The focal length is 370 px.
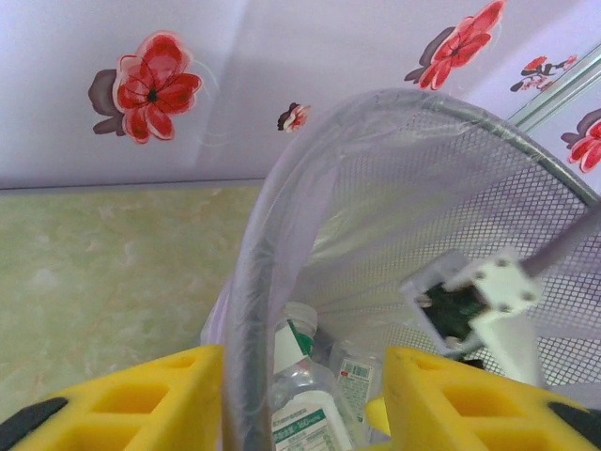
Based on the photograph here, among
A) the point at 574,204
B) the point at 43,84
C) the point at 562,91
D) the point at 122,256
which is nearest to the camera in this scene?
the point at 574,204

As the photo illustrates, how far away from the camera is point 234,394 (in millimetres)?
85

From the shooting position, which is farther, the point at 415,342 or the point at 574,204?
the point at 415,342

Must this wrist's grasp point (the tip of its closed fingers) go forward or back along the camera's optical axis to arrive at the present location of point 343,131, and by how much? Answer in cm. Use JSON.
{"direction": "forward", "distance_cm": 4.5}

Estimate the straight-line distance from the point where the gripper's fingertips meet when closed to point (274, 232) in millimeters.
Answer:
29

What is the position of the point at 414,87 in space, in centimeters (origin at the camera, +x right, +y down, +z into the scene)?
(14.1, -17.0, 45.4)

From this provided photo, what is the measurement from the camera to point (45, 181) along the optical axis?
355mm

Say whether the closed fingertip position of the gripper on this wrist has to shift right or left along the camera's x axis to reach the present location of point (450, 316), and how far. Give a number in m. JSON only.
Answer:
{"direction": "right", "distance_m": 0.059}

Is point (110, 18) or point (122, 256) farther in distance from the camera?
point (122, 256)

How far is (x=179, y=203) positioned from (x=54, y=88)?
0.525ft

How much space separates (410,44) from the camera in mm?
385

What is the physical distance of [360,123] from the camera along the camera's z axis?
0.15 metres

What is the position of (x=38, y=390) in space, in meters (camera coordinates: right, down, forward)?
(-0.195, 0.123, 0.273)

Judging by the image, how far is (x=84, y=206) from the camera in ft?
1.17

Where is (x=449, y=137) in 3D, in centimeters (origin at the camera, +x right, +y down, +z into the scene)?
(8.4, -4.9, 20.6)

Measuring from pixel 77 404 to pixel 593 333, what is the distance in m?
0.28

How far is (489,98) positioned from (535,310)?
1.332ft

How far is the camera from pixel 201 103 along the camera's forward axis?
1.144 ft

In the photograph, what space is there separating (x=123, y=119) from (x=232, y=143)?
119 millimetres

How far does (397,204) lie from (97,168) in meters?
0.30

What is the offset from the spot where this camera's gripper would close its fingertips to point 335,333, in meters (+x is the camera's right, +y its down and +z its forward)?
(0.033, 0.075, 0.265)

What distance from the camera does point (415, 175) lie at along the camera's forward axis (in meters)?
0.23

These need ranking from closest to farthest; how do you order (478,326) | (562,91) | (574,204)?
(478,326)
(574,204)
(562,91)

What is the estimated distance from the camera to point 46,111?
29.4 centimetres

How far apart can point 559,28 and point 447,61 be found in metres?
0.16

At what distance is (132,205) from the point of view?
14.97 inches

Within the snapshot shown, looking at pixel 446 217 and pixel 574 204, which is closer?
pixel 574 204
